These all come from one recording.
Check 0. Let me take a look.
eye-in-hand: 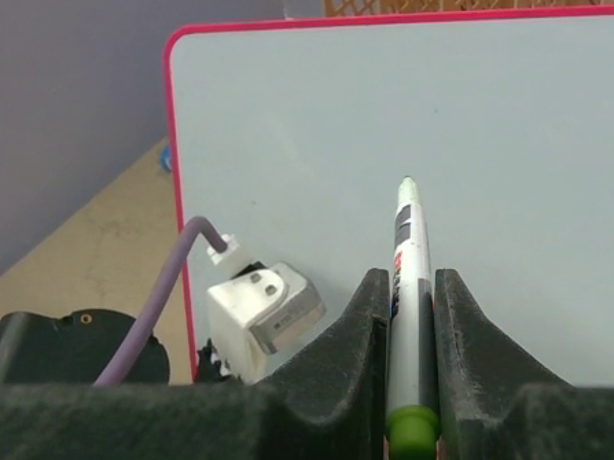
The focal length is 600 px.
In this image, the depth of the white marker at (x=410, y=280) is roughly 14.4 cm.
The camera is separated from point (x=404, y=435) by 9.4 cm.
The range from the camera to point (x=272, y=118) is 40.7 cm.
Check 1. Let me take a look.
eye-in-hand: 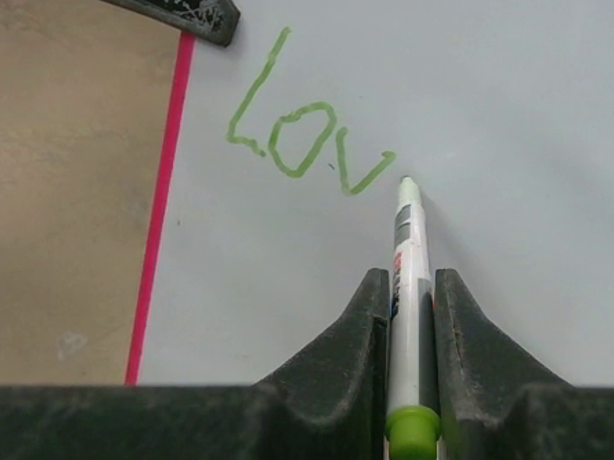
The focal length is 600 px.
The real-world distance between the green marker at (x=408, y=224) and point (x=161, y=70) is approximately 34.3 cm.
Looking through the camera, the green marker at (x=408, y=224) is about 18.1 cm away.
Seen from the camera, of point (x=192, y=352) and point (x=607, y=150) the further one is point (x=192, y=352).
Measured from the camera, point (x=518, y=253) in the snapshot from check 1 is 21.7 cm away.
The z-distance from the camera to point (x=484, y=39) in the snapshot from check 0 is 33.7 cm.
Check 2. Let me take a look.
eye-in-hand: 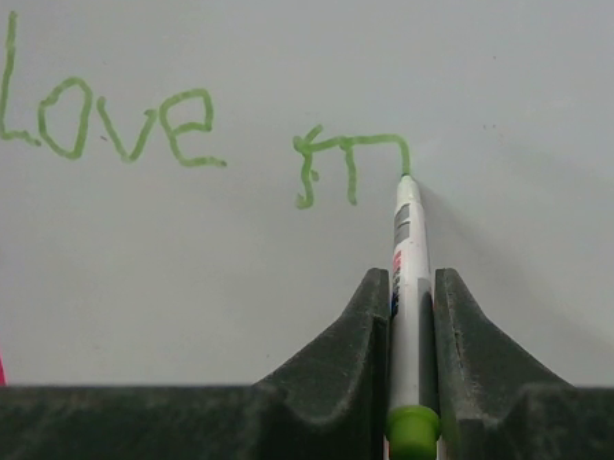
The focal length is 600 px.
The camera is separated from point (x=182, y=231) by 25.3 cm.
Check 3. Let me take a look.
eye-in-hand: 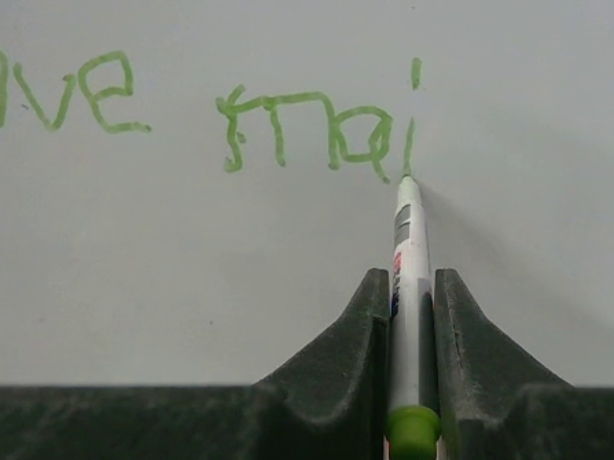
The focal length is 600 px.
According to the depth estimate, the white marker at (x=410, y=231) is 16.9 cm from the camera.
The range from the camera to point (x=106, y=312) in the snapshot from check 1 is 38.1 cm.
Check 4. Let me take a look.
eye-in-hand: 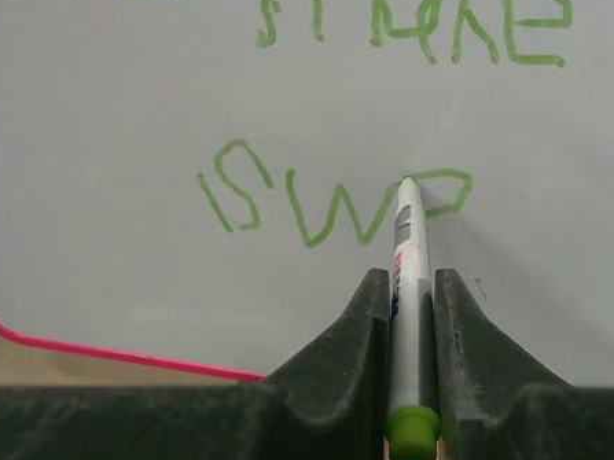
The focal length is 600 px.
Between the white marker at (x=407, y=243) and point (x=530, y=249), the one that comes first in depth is the white marker at (x=407, y=243).
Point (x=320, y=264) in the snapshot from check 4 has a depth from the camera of 24.3 cm.
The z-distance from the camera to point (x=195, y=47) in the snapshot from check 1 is 23.0 cm.
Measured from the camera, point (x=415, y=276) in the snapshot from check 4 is 13.8 cm away.
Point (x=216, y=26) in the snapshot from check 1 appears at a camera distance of 21.8 cm.
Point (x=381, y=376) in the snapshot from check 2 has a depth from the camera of 9.5 cm.
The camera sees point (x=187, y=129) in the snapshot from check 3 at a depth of 23.3 cm.
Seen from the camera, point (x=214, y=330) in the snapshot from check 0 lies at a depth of 35.5 cm.
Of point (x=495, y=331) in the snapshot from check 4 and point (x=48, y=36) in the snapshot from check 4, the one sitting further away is point (x=48, y=36) in the snapshot from check 4.
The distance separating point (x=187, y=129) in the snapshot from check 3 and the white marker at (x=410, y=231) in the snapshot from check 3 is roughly 10.4 cm.
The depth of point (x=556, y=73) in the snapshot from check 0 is 32.1 cm.
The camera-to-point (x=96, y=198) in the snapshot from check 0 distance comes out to 81.5 cm.
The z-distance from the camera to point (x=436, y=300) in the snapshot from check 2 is 12.4 cm.
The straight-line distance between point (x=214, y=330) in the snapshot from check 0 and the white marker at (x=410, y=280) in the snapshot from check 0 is 22.8 cm.
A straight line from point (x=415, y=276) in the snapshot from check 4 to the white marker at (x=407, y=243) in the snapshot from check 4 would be 2.1 cm long.
